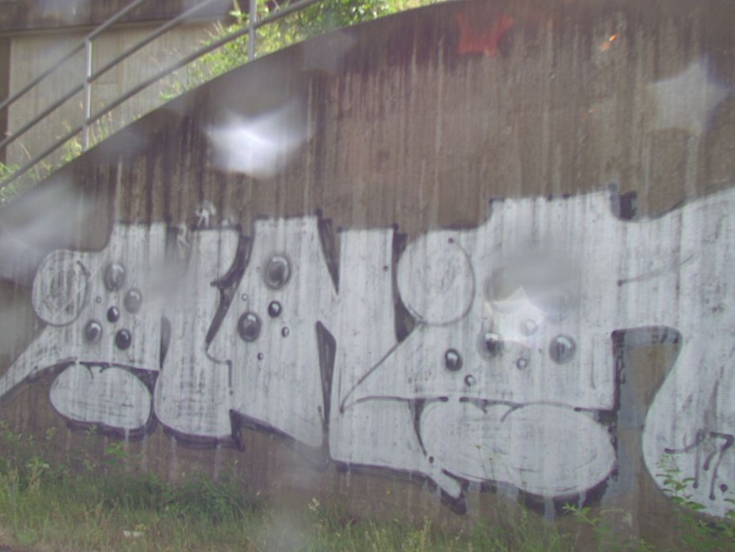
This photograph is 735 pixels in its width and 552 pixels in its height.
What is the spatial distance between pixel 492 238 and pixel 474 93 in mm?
987

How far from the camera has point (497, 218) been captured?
598 centimetres

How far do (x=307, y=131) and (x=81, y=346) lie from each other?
9.44 ft

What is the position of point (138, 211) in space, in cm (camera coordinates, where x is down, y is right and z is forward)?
(-58, -208, 741)

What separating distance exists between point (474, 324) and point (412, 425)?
32.8 inches

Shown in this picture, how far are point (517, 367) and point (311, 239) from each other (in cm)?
186

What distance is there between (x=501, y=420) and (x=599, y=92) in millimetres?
2165

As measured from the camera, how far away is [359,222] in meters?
6.46

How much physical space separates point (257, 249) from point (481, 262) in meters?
1.89

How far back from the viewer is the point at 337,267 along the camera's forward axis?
657 centimetres

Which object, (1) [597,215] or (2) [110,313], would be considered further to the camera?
(2) [110,313]

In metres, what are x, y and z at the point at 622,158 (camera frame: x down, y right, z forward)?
(-0.71, 1.55, 5.59)

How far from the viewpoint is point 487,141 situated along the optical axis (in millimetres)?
6089

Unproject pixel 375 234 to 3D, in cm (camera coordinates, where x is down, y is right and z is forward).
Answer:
(-30, 4, 641)

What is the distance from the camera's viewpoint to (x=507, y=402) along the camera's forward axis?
5.84 meters

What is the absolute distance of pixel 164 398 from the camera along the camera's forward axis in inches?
280

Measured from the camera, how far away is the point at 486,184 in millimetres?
6026

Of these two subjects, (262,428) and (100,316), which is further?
(100,316)

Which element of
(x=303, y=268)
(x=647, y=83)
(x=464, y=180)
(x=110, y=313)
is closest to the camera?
(x=647, y=83)

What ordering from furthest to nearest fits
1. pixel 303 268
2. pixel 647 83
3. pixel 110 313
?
pixel 110 313 > pixel 303 268 > pixel 647 83

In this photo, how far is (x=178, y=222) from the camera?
23.6 ft

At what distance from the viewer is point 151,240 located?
289 inches
